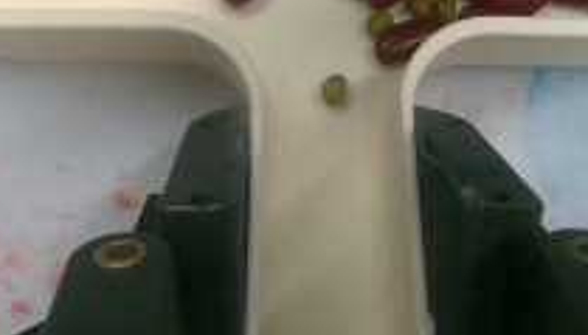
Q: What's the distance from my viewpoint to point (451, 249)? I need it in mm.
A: 73 millimeters.
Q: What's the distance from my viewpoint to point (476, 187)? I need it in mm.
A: 70 millimeters.
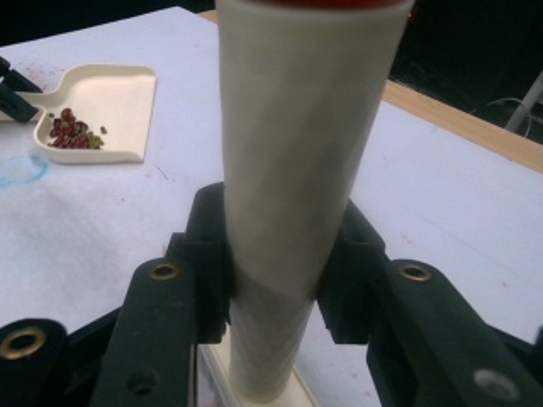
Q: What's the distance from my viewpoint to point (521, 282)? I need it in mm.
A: 290 millimeters.
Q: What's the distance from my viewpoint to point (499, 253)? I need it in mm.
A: 308 millimeters.
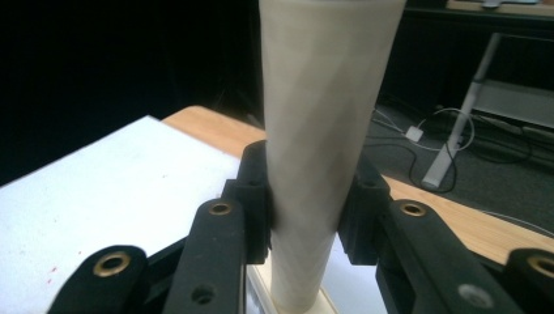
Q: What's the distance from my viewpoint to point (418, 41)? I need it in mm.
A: 1448 millimeters.
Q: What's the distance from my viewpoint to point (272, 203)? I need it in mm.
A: 83 millimeters.
